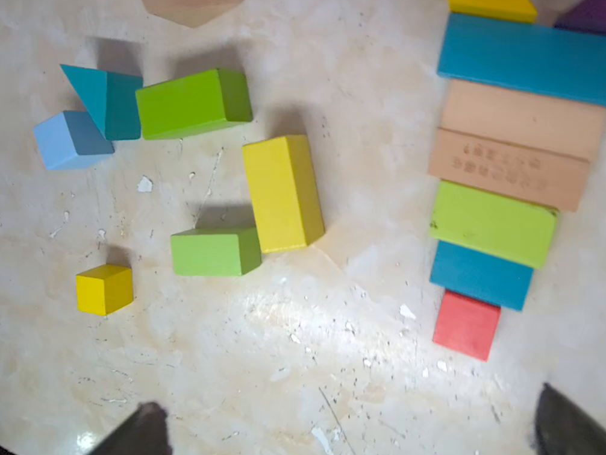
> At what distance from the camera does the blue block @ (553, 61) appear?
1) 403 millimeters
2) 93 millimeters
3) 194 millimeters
3
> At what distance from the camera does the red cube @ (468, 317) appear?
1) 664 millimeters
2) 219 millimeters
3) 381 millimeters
2
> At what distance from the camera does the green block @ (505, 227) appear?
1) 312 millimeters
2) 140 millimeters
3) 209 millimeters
3
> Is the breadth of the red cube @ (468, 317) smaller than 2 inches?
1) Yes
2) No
1
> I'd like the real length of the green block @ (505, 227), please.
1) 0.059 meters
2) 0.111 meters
1
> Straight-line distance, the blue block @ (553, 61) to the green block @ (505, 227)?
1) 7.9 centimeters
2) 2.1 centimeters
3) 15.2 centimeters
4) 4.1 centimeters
1
